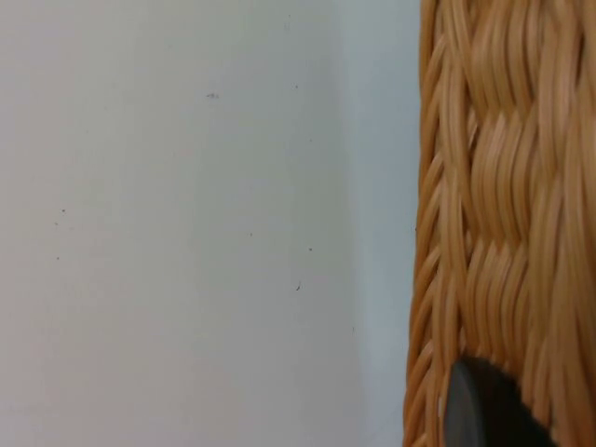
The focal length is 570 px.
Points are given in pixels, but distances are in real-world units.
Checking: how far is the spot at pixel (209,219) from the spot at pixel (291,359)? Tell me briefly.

The distance is about 9.6 cm.

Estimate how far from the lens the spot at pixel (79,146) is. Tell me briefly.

28.0 cm, roughly.

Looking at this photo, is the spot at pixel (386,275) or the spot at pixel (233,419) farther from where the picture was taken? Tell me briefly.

I'd go with the spot at pixel (386,275).

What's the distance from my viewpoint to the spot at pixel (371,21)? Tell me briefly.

Close to 36.3 cm.

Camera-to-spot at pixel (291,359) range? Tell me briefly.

Roughly 33.4 cm from the viewpoint.

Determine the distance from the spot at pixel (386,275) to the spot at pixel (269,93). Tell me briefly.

Close to 13.6 cm.

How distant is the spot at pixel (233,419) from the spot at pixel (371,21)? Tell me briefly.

Approximately 25.4 cm.

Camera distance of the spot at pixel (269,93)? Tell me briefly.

Looks like 33.0 cm.

